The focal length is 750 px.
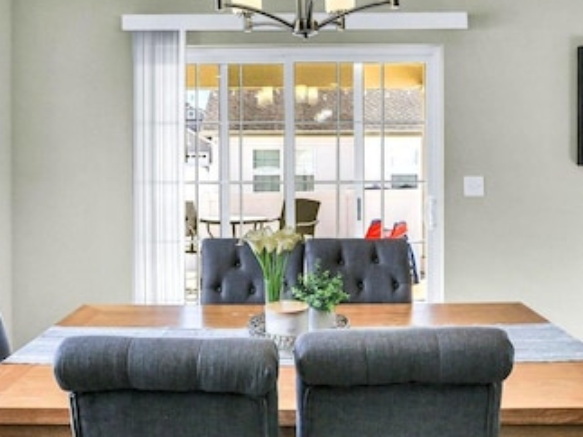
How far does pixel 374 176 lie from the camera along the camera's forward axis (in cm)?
435

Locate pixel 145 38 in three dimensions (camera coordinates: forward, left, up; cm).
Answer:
(419, 83, 102)

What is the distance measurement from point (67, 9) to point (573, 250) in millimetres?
3226

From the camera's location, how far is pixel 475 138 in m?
4.27

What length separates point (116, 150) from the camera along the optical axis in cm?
429

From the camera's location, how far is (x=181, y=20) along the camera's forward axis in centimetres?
413

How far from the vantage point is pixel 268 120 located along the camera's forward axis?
433 centimetres

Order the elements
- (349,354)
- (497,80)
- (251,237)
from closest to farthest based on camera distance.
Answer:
(349,354) → (251,237) → (497,80)

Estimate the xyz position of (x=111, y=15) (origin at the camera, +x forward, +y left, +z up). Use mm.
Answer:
(4239, 1043, 1173)

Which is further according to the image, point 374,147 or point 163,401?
point 374,147

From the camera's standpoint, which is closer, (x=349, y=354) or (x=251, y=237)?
(x=349, y=354)

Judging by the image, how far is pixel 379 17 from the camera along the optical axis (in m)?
4.11

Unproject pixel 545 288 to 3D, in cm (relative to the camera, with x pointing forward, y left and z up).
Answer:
(435, -147, -40)

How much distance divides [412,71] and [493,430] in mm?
3099

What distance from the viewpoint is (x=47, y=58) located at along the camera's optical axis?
13.9 ft

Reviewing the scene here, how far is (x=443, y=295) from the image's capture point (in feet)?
14.2

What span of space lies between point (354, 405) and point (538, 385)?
0.63m

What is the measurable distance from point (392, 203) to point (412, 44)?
0.92m

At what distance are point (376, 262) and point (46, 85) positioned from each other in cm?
239

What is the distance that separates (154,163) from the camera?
14.0 feet

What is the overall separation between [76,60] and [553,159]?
2802mm

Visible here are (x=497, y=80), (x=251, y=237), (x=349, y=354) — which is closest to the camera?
(x=349, y=354)
